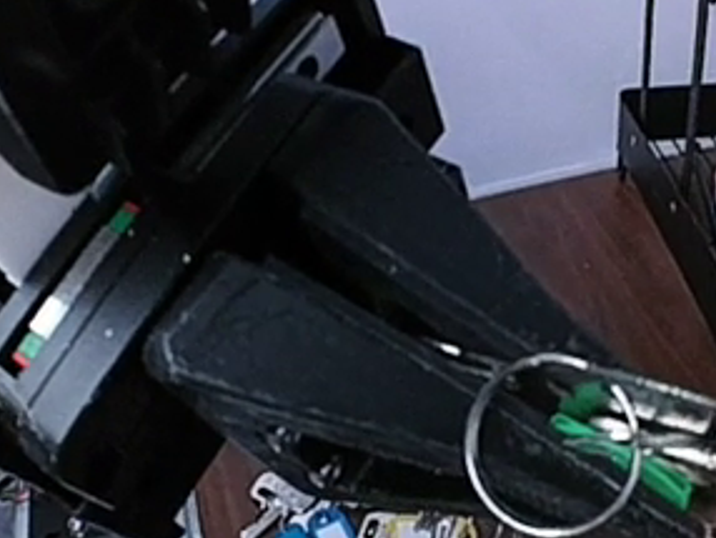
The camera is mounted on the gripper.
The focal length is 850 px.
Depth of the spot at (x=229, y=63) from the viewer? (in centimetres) 13.7
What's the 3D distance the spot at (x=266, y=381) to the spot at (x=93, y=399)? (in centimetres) 2.4
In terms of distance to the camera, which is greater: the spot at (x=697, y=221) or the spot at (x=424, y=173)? spot at (x=697, y=221)
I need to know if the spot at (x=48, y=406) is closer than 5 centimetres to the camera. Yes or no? no
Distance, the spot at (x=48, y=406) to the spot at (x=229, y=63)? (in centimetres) 6.1
